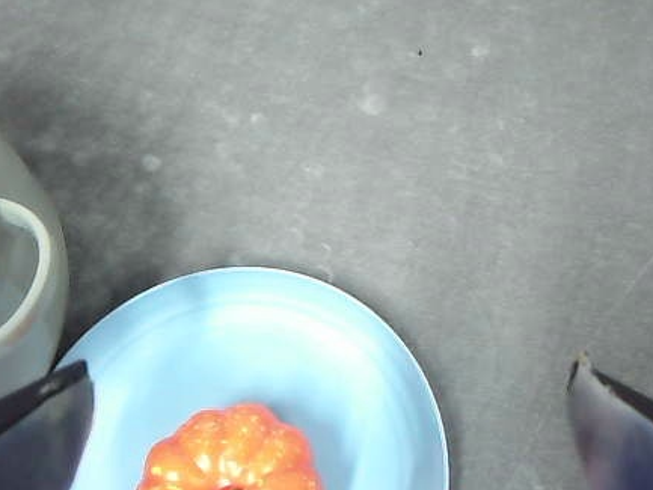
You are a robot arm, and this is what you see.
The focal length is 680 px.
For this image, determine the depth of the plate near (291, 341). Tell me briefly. I'd say 0.359 metres.
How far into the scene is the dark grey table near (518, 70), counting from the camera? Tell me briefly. 0.454 metres, roughly.
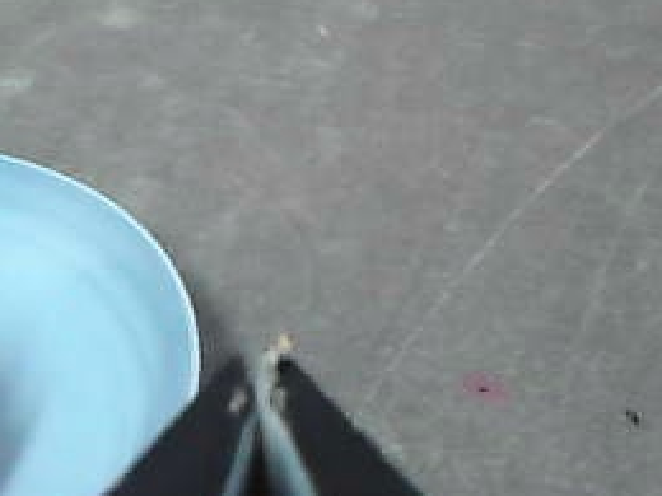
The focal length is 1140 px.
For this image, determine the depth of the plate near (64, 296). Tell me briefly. I'd say 0.315 metres.
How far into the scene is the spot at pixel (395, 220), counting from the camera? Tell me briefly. 0.358 metres, roughly.
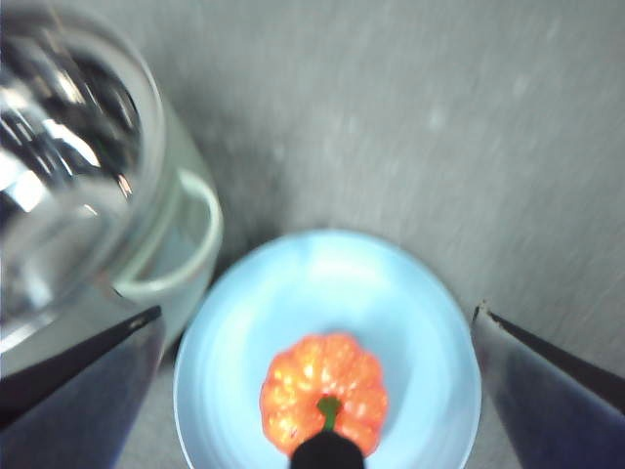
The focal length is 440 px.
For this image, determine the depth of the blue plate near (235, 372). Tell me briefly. I'd say 0.313 metres.
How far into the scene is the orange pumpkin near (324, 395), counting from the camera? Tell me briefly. 0.251 metres, roughly.
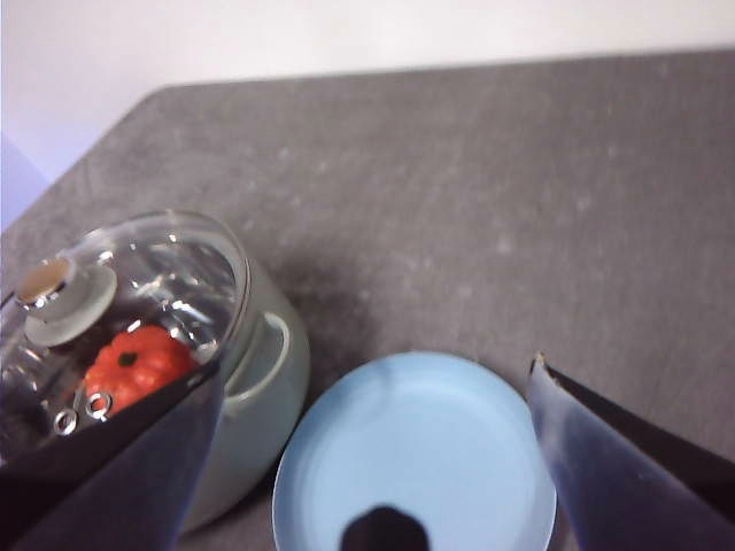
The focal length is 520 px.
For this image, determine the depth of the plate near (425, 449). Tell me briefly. I'd say 0.086 metres.
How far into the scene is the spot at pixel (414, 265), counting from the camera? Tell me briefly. 0.517 metres, roughly.
